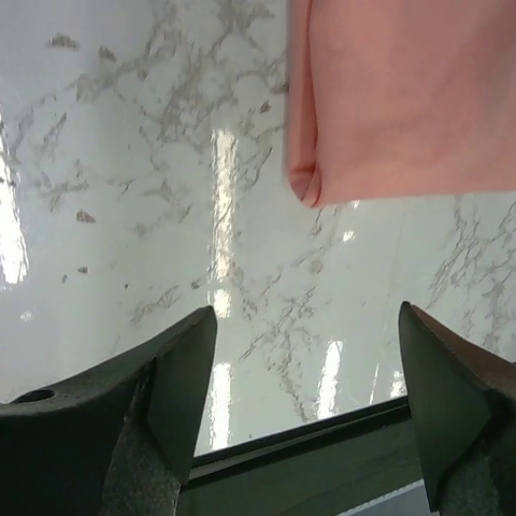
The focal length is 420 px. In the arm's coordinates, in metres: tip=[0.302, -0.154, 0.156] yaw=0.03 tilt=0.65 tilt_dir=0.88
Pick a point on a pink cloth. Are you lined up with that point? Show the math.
Pink cloth: pixel (417, 96)
Spot straight below the gripper: (204, 205)
Offset right in the image ≈ 0.156 m
Offset up in the image ≈ 0.063 m
Image right, in the arm's axes = (cos(yaw), sin(yaw)) = (cos(0.03), sin(0.03)) = (1.000, 0.030)
Image up, in the arm's axes = (-sin(yaw), cos(yaw)) = (-0.030, 1.000)
Move = offset right × image right + offset up × image up = 0.156 × (1.000, 0.030) + 0.063 × (-0.030, 1.000) = (0.154, 0.068) m
Target = tip + move = (0.302, -0.154) + (0.154, 0.068) = (0.456, -0.086) m
Length of the move = √(0.154² + 0.068²) = 0.168 m
Lined up (within 0.02 m)? 0.168 ≥ 0.02, so no
